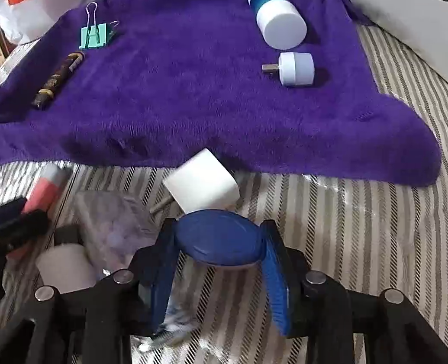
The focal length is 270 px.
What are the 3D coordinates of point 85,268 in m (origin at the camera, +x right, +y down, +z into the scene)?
(-0.063, 0.041, 0.107)

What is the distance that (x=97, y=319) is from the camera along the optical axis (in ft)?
0.194

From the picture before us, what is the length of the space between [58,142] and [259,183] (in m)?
0.134

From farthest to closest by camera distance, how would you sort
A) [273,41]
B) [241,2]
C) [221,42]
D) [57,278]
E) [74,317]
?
[241,2]
[221,42]
[273,41]
[57,278]
[74,317]

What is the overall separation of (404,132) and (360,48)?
0.072m

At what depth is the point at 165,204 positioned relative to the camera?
150mm

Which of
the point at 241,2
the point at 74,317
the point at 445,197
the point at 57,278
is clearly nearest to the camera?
the point at 74,317

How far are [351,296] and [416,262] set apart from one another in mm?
72

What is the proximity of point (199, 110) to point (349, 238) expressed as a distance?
123mm

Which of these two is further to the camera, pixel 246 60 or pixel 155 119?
pixel 246 60

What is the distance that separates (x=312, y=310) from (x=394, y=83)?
0.618 ft

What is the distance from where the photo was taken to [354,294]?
0.076 meters

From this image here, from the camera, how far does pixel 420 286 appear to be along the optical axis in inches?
4.13

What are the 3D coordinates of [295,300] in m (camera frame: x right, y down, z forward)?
(0.021, 0.036, 0.073)

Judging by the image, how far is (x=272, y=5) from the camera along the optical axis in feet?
0.565

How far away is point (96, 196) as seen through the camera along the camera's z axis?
0.393 ft

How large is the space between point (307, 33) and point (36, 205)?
25.4 cm

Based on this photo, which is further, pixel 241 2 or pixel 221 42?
pixel 241 2

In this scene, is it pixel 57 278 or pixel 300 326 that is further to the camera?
pixel 57 278

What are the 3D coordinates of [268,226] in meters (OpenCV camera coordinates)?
(0.018, 0.019, 0.109)

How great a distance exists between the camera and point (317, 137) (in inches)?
4.56

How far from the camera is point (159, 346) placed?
111 mm

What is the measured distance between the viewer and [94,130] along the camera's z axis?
13.7 cm
